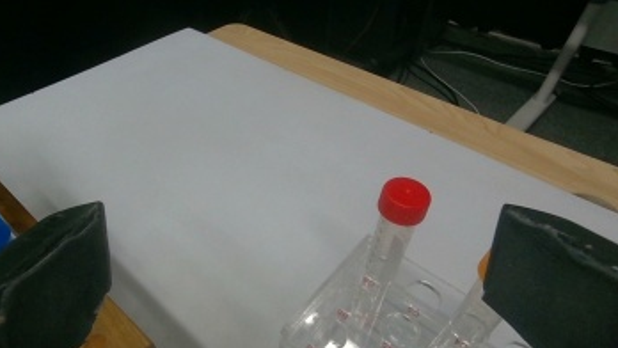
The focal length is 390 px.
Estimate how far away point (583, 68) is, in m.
1.634
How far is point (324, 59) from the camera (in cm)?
55.7
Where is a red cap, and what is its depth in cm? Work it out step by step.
Location: (405, 194)
Edges: (381, 193), (426, 209)
Size in pixels = √((426 - 381)² + (209 - 193)²) = 48 px
Actual size ≈ 1.9 cm
Distance = focal length × actual size / size in pixels = 390 × 1.9 / 48 = 15.4 cm
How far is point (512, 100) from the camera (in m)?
1.551
